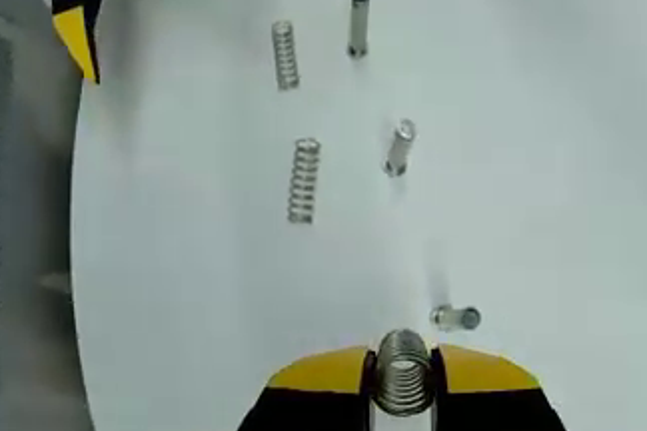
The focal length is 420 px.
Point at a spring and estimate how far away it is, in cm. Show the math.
Pixel: (306, 148)
Opposite edges: (299, 223), (308, 138)
Apparent size = √((308 - 299)² + (223 - 138)²) = 85 px
Physical size ≈ 5.5 cm
Depth = focal length × physical size / apparent size = 420 × 5.5 / 85 = 27.2 cm
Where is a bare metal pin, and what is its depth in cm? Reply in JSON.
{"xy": [404, 134], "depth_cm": 22.5}
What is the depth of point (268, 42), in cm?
30.4
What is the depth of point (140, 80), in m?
0.283
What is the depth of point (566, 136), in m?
0.302
